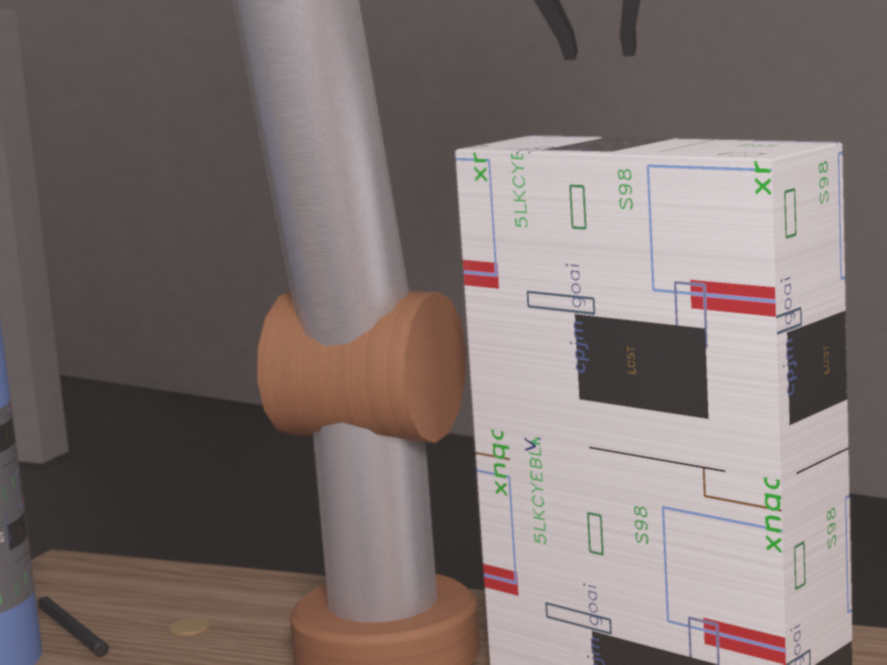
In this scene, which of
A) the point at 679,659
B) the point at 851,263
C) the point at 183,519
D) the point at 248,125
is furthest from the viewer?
the point at 248,125

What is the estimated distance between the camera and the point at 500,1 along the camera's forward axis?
349.8cm

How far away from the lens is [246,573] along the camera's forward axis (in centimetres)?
113.1

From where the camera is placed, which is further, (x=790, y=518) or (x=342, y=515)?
(x=342, y=515)

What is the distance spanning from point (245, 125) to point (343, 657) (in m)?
3.202

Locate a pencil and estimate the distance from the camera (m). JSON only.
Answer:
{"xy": [74, 627], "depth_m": 1.037}

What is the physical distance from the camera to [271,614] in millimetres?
1057

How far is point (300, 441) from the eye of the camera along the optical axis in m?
3.849

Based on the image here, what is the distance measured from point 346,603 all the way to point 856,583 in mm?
1990

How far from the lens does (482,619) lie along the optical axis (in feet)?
3.362

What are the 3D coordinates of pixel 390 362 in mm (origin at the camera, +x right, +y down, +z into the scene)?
(-27, 15, 889)

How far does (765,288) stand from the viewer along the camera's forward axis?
0.769 metres

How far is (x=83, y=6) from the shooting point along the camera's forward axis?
430.2cm

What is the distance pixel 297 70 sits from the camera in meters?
0.843

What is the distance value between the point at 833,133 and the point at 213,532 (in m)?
1.363

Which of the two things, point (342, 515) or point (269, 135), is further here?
point (342, 515)

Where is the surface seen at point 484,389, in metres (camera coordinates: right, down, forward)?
(0.021, 0.030, 0.900)

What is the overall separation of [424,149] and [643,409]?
291.0cm
